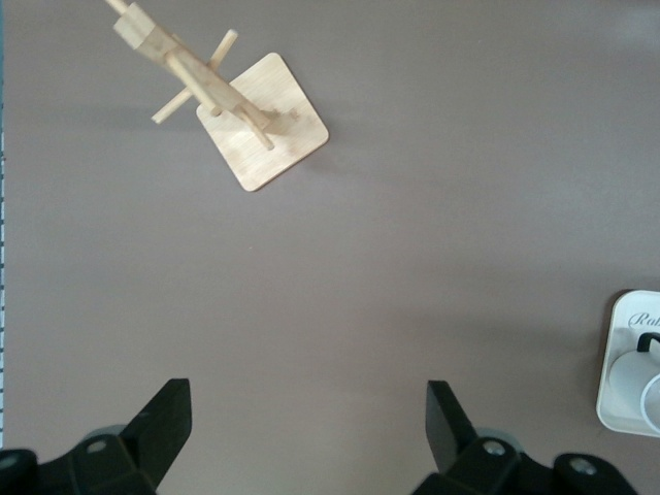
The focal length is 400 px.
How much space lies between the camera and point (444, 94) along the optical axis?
600 mm

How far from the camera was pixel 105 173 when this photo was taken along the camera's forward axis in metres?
0.68

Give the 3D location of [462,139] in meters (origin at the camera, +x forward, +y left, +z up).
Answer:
(0.604, -0.196, 0.170)

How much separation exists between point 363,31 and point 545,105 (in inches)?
11.53

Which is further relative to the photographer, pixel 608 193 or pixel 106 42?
pixel 106 42

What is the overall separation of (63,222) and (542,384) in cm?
84.4

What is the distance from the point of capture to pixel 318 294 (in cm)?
65.1

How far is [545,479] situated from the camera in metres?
0.10

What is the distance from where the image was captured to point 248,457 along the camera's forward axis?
27.27 inches

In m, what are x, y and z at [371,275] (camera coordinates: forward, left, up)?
(0.639, -0.061, -0.038)

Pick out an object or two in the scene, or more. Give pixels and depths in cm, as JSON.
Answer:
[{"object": "tray", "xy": [619, 351], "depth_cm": 60.3}]

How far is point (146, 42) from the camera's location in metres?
0.30

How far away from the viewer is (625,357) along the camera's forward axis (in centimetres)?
59.2

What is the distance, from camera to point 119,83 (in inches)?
25.91

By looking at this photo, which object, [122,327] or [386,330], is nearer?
[386,330]

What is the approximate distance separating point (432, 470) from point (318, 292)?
351mm

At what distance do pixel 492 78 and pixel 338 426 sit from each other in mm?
600

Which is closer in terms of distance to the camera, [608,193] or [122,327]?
[608,193]
